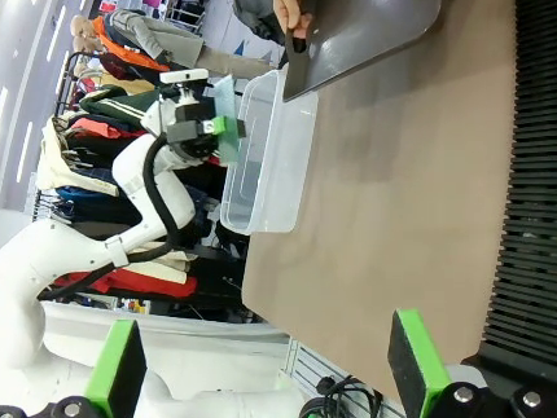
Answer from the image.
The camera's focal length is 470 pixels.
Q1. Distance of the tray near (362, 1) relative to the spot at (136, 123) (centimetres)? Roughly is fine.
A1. About 147 cm

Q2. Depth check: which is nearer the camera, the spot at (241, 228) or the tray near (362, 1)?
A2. The tray near (362, 1)

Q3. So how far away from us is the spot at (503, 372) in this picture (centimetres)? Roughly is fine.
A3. About 39 cm

